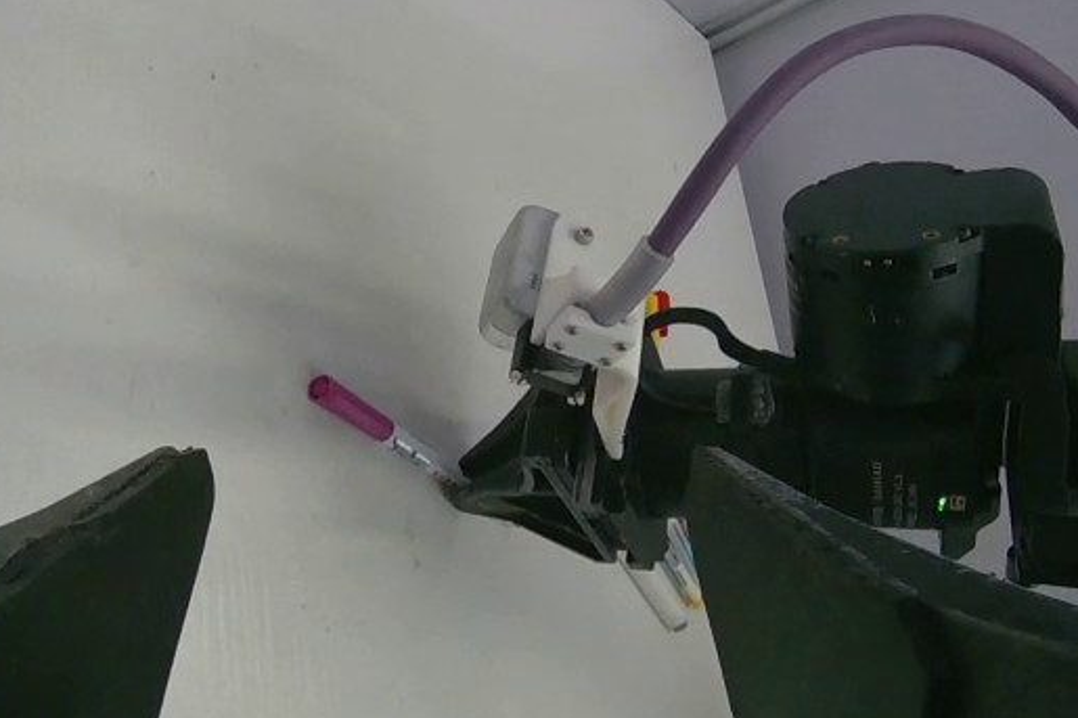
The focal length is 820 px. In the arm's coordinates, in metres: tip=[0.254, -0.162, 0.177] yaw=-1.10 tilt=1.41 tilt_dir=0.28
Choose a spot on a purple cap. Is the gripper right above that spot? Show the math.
Purple cap: at (327, 390)
Spot straight below the gripper: (47, 572)
Gap right in the picture ~ 0.093 m
Gap up in the picture ~ 0.088 m
Picture right, in the arm's axes = (cos(yaw), sin(yaw)) = (cos(-1.10), sin(-1.10)) = (0.454, -0.891)
Picture up, in the arm's axes = (-sin(yaw), cos(yaw)) = (0.891, 0.454)
Move = gap right * picture right + gap up * picture up = 0.093 * (0.454, -0.891) + 0.088 * (0.891, 0.454) = (0.121, -0.043) m
Goal = tip + move = (0.254, -0.162) + (0.121, -0.043) = (0.375, -0.205) m
Length of the move = sqrt(0.121**2 + (-0.043)**2) = 0.128 m
Lined up (within 0.02 m)? 0.128 >= 0.02, so no
